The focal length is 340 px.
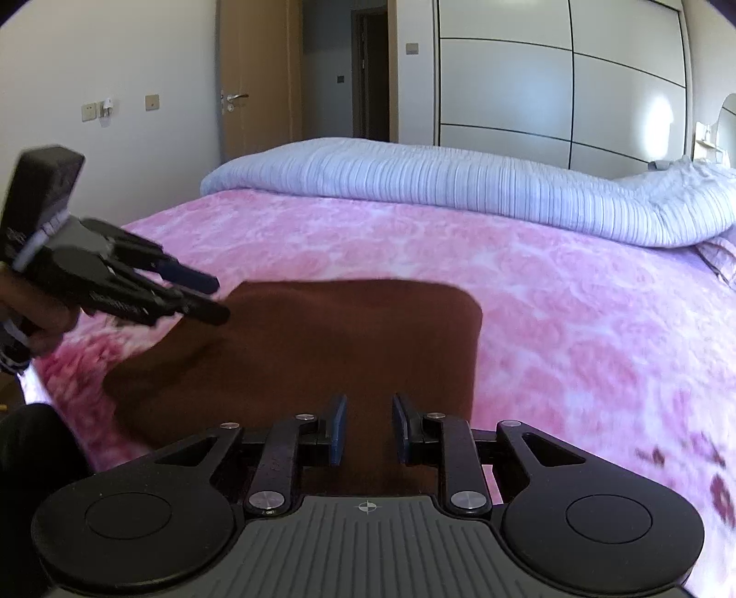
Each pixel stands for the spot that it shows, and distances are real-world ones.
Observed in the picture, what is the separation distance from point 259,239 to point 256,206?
0.248m

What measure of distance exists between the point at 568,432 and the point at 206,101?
77.35 inches

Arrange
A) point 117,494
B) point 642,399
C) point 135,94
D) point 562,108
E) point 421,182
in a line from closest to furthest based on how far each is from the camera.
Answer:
point 117,494, point 642,399, point 421,182, point 135,94, point 562,108

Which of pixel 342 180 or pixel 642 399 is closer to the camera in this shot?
pixel 642 399

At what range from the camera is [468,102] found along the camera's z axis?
1.504 meters

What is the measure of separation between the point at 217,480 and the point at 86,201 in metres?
1.648

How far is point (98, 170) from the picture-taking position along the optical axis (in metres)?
1.049

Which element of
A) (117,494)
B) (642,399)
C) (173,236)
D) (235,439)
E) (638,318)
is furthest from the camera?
(173,236)

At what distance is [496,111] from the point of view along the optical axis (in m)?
1.468

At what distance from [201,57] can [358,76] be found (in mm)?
1136

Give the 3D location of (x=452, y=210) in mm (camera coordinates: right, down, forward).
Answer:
(200, -256, 781)

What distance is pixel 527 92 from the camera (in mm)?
1340

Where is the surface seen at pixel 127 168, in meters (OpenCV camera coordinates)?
(-1.112, -0.683, 1.169)

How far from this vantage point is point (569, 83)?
120.6 cm

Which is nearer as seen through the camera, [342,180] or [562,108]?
[342,180]

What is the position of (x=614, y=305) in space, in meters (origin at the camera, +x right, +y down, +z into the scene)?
(0.364, -0.018, 0.416)

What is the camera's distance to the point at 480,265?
0.531m

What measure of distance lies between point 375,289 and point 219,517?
296 mm

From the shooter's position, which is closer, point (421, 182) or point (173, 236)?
point (173, 236)

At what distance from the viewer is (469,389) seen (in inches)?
9.41

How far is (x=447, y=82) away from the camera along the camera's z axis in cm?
148.5

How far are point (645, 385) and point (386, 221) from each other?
0.591 meters

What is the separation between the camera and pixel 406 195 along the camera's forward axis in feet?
2.704
